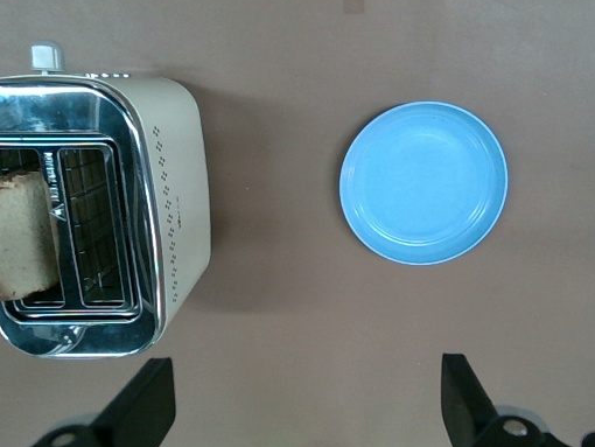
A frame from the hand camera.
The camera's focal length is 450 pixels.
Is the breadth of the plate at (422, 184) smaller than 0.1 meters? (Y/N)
N
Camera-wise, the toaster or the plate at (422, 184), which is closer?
the toaster
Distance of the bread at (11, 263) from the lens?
0.355 meters
